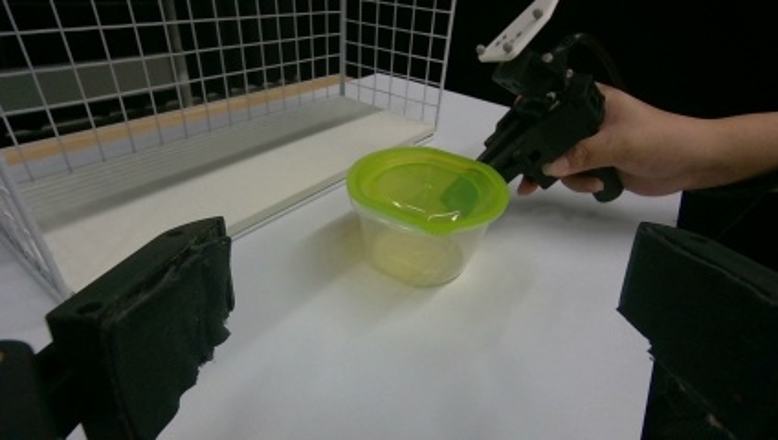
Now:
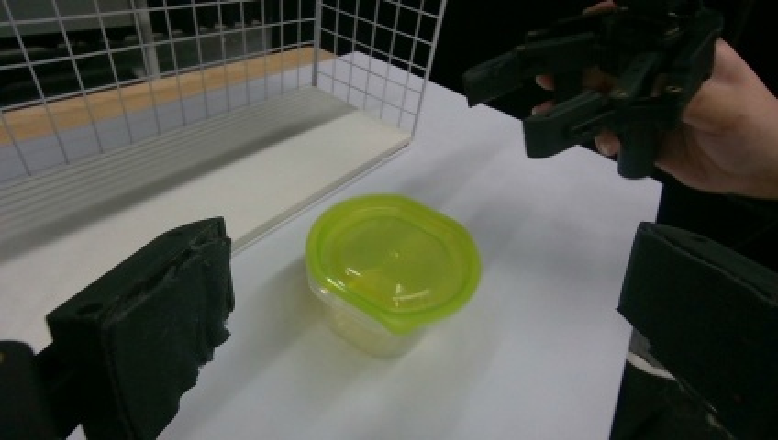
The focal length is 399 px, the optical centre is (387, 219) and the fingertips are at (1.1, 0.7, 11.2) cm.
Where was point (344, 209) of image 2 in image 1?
[376, 158]
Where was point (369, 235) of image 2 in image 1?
[402, 178]
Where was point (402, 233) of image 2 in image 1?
[432, 176]
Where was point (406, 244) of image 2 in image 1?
[437, 184]
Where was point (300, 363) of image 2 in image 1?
[342, 295]
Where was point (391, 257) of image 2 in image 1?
[425, 188]
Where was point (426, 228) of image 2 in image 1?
[454, 169]
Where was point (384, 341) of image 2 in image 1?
[425, 274]
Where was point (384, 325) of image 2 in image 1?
[424, 229]
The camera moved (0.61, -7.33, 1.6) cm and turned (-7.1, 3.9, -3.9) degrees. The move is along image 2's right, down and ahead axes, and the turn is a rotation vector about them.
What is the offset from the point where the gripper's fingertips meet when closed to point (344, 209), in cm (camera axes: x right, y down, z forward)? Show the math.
In image 1: (376, 158)
Lens distortion: small
With the camera's turn undone = (376, 158) rotated by (7.1, -3.9, 3.9) degrees = (354, 104)
Parallax in y = 104 − 209 = -105 px
Pixels from centre = 104 − 219 = -115 px
Depth = (focal length × move down − pixels from centre × move ahead) / parallax = (399 × (-7.33) − (-115) × 1.6) / (-105) = (-2924.67 − (-184)) / (-105) = -2740.67 / (-105) = 26.1 cm
Right of the camera = (x − centre x) × depth / focal length = (344 − 387) × 26.1 / 399 = -2.8 cm
Down from the camera = (y − centre y) × depth / focal length = (209 − 219) × 26.1 / 399 = -0.7 cm
Offset = (right, down, depth) − fingertips = (-2.8, -0.7, 26.1) − (1.1, 0.7, 11.2) = (-3.9, -1.4, 14.9) cm
Would the fingertips close on that exact spot? no
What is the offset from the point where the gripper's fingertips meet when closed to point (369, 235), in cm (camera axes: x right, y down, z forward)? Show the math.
In image 1: (402, 178)
Lens distortion: small
With the camera's turn undone = (402, 178) rotated by (7.1, -3.9, 3.9) degrees = (379, 127)
Parallax in y = 127 − 235 = -108 px
Pixels from centre = 127 − 219 = -92 px
Depth = (focal length × move down − pixels from centre × move ahead) / parallax = (399 × (-7.33) − (-92) × 1.6) / (-108) = (-2924.67 − (-147.2)) / (-108) = -2777.47 / (-108) = 25.7 cm
Right of the camera = (x − centre x) × depth / focal length = (369 − 387) × 25.7 / 399 = -1.2 cm
Down from the camera = (y − centre y) × depth / focal length = (235 − 219) × 25.7 / 399 = 1.0 cm
Offset = (right, down, depth) − fingertips = (-1.2, 1.0, 25.7) − (1.1, 0.7, 11.2) = (-2.3, 0.3, 14.5) cm
Would the fingertips close on that exact spot? no
